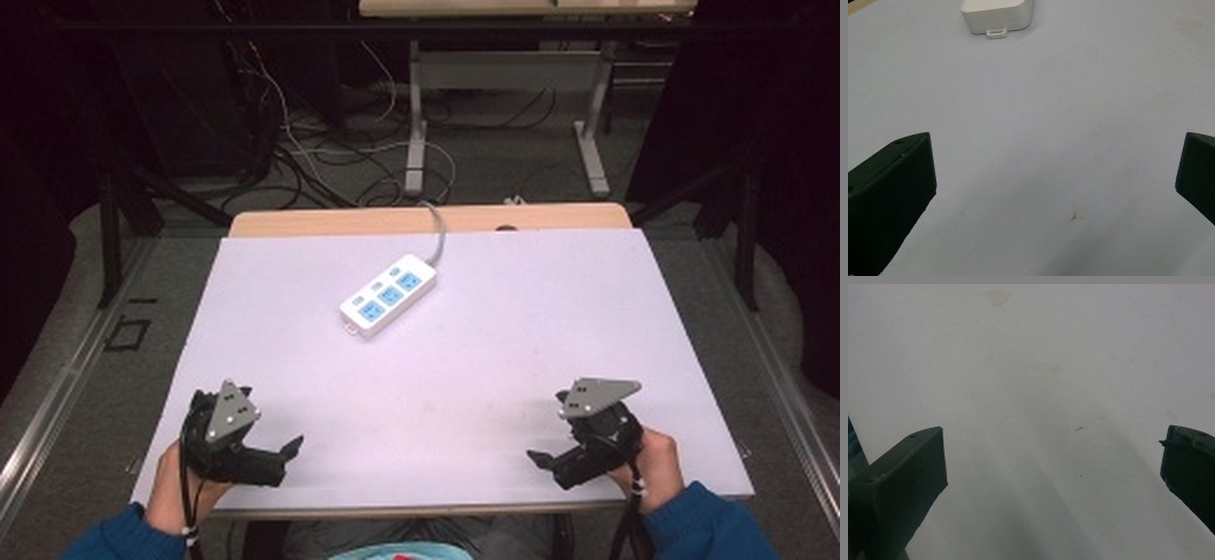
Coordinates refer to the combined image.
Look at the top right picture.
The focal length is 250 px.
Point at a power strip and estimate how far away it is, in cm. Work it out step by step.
Pixel: (996, 16)
Edges: (964, 19), (1031, 19)
Size in pixels = 1031 - 964 = 67 px
Actual size: about 7.0 cm
Distance from the camera = focal length * actual size / size in pixels = 250 * 7.0 / 67 = 26.1 cm
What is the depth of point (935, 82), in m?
0.247
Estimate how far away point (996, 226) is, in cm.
16.4
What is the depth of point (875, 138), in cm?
22.2
